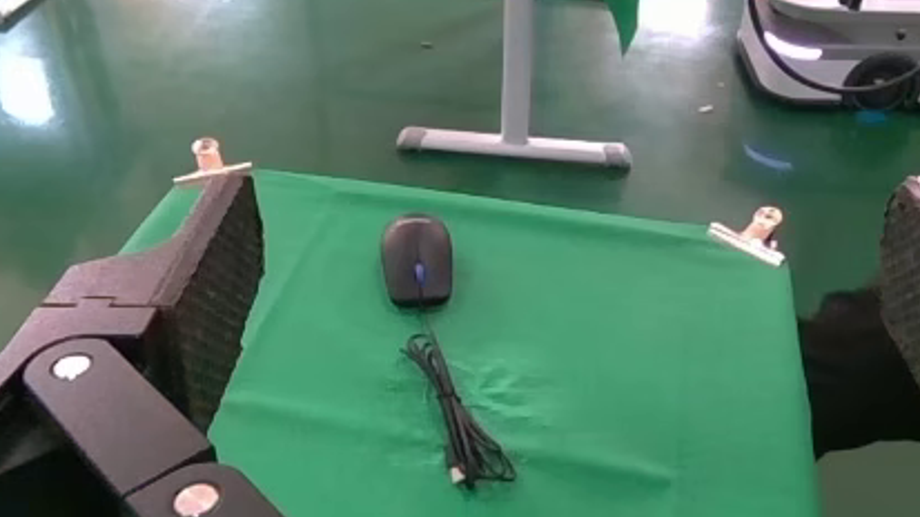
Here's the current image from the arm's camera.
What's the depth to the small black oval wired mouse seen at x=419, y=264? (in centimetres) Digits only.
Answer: 80.1
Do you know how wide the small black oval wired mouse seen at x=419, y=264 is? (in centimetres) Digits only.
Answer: 5.9
